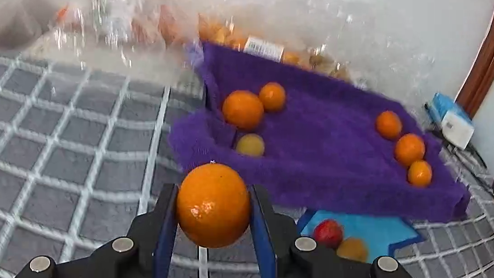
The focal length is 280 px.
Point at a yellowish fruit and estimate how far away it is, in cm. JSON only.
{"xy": [251, 145], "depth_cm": 22.3}
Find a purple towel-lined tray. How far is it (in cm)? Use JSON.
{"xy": [326, 157], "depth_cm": 26.8}
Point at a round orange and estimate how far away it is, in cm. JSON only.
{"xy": [213, 198], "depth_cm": 10.1}
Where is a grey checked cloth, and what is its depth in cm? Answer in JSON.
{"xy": [45, 157], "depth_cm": 18.3}
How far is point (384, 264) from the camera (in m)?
0.063
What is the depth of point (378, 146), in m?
0.316
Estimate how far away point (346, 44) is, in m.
0.444
